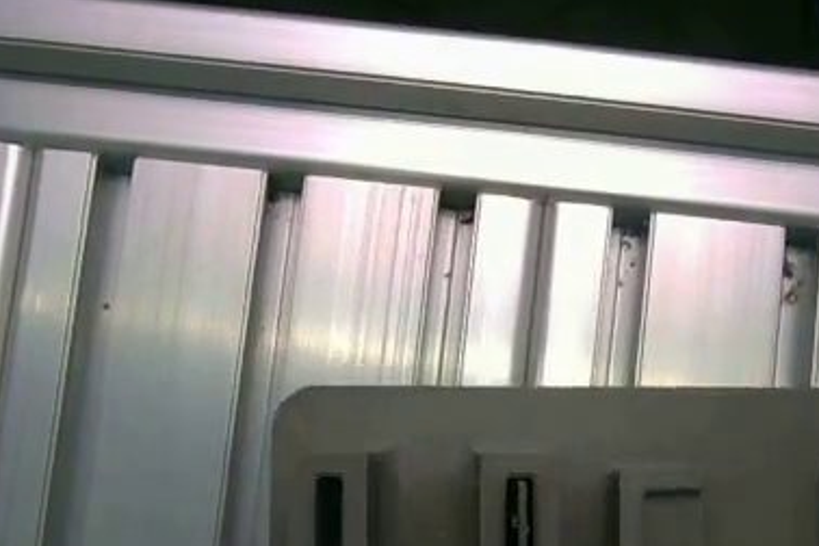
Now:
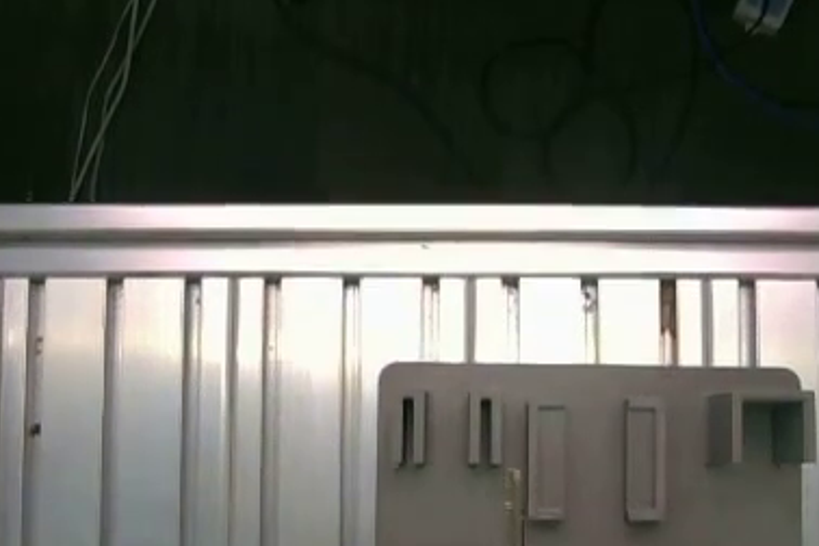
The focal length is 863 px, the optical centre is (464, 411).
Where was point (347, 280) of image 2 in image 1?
[283, 177]
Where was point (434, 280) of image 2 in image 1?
[466, 197]
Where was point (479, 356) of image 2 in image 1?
[546, 367]
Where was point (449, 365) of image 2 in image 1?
[479, 379]
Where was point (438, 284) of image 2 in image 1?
[475, 207]
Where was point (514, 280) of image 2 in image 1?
[639, 214]
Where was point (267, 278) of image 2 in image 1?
[117, 155]
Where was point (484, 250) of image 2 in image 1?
[581, 145]
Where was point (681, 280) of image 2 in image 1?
out of view
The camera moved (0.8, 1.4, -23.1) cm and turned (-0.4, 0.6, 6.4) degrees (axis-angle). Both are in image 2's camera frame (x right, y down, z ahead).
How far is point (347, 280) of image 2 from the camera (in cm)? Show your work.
In image 1: (283, 177)
Lens distortion: small
With the camera's turn undone = (283, 177) rotated by (0.4, -0.6, -6.4) degrees = (248, 192)
Shift in x = 248 − 347 = -99 px
Pixels from centre = 248 − 464 = -216 px
Depth = (focal length × move right − pixels from centre × move ahead) ÷ shift = (863 × 0.8 − (-216) × (-23.1)) ÷ (-99) = (690.4 − 4989.6) ÷ (-99) = -4299.2 ÷ (-99) = 43.4 cm
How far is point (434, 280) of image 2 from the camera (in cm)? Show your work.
In image 1: (466, 197)
Lens distortion: small
With the camera's turn undone = (466, 197) rotated by (0.4, -0.6, -6.4) degrees = (433, 192)
Shift in y = 192 − 280 = -88 px
Pixels from centre = 192 − 411 = -219 px
Depth = (focal length × move down − pixels from centre × move ahead) ÷ shift = (863 × 1.4 − (-219) × (-23.1)) ÷ (-88) = (1208.2 − 5058.9) ÷ (-88) = -3850.7 ÷ (-88) = 43.8 cm
